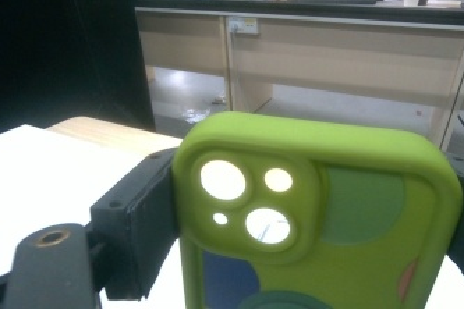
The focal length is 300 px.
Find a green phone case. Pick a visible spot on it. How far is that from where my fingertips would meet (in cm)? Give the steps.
Where the fingertips would meet: pixel (296, 160), depth ~ 11.2 cm
Green phone case: pixel (319, 202), depth ~ 8.0 cm
Forward = object depth - fingertip depth = 8.0 - 11.2 = -3.2 cm
Right of the fingertips ~ 0.4 cm
Down from the fingertips ~ 0.9 cm
Straight-line distance = sqrt(forward**2 + right**2 + down**2) = sqrt((-3.2)**2 + 0.4**2 + 0.9**2) = 3.3 cm
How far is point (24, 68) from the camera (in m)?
1.15
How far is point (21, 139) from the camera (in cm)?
49.9
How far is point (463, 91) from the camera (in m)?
1.33
